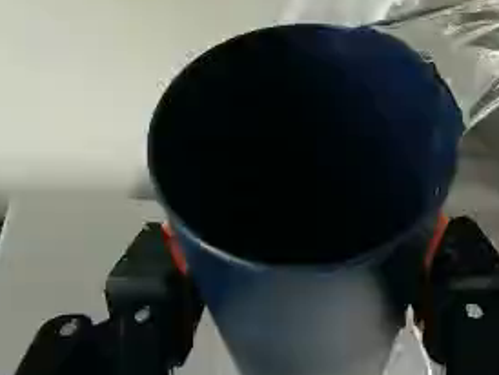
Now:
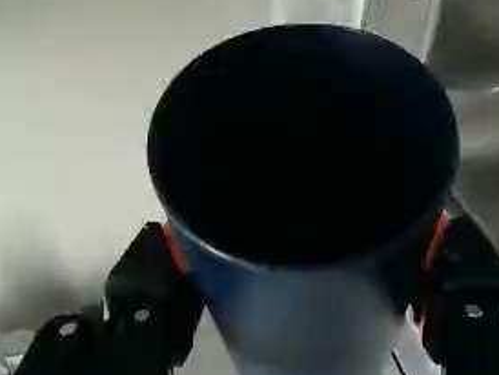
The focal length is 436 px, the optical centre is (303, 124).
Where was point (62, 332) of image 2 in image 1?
on the gripper
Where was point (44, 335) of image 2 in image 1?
on the gripper
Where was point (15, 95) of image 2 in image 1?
out of view
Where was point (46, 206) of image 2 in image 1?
out of view
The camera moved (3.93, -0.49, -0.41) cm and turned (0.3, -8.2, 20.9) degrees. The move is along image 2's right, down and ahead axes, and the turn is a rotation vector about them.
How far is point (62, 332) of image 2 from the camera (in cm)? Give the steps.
Same point in image 1: it moves with the camera, so can't triangulate
Depth by eye ~ 11.9 cm
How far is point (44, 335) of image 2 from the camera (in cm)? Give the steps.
Same point in image 1: it moves with the camera, so can't triangulate
Depth by eye ~ 11.9 cm
